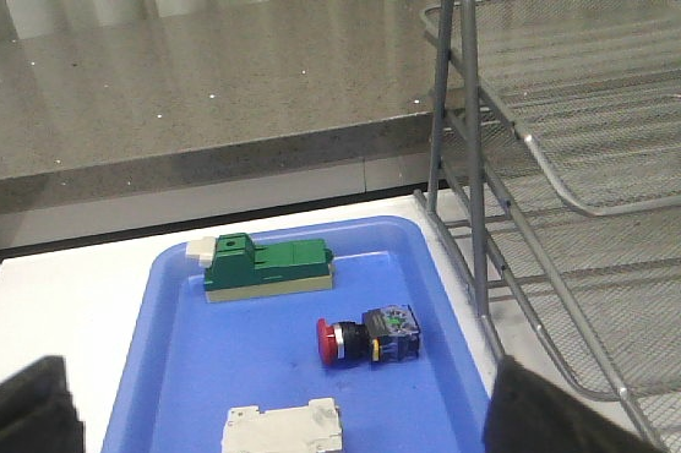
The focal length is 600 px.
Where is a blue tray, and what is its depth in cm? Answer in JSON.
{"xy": [203, 358], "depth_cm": 50.1}
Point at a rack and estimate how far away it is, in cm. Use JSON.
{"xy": [587, 109], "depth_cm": 43.3}
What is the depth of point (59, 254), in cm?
67.1
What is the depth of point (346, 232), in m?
0.578
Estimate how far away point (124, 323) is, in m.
0.555
